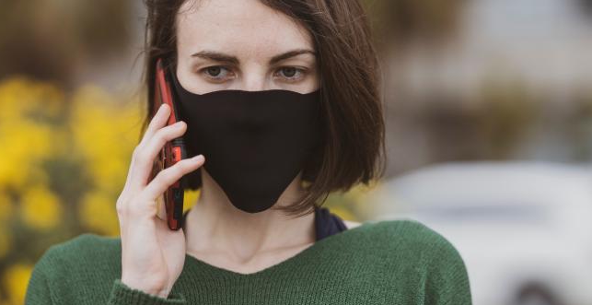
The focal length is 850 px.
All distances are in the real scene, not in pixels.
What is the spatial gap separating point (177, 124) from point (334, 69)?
14.4 inches

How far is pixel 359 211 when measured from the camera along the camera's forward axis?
4.22 metres

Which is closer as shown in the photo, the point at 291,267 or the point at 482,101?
the point at 291,267

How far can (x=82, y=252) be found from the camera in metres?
2.00

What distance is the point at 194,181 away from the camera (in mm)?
2143

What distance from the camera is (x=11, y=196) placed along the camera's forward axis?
139 inches

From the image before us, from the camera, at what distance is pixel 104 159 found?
382 cm

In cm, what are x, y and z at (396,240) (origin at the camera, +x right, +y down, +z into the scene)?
(24, 21, 205)

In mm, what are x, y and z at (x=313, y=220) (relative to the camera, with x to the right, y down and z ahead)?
(44, 171, 2136)

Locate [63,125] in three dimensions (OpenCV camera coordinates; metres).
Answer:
(-1.23, -0.14, 4.47)

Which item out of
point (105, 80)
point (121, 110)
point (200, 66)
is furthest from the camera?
point (105, 80)

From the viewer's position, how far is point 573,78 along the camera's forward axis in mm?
14915

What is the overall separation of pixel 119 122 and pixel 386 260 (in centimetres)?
262

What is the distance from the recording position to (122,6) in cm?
1068

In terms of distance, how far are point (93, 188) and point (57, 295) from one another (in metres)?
1.84

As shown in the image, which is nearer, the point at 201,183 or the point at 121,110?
the point at 201,183

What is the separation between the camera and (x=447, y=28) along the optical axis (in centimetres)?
1355

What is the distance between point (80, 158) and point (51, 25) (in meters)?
6.57

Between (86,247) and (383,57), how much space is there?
106 cm

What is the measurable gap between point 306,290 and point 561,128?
13.4 m

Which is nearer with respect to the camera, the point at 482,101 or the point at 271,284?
the point at 271,284

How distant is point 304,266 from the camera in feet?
6.50

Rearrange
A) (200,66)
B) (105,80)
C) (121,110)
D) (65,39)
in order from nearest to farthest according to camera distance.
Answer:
(200,66), (121,110), (65,39), (105,80)
